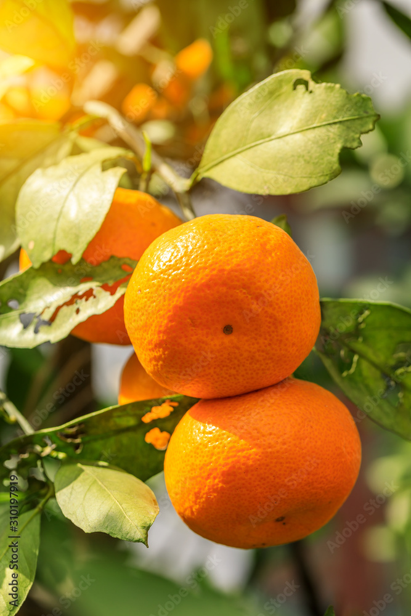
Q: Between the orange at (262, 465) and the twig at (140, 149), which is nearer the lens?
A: The orange.
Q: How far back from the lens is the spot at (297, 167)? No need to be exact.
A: 24 cm.
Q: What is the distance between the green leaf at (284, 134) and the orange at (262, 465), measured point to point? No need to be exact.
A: 10 cm.
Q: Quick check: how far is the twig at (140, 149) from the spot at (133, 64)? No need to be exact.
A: 12 cm.
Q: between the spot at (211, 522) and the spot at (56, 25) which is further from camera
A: The spot at (56, 25).
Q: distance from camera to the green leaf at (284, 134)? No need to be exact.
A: 25 cm.
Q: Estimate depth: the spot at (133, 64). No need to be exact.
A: 40 cm.
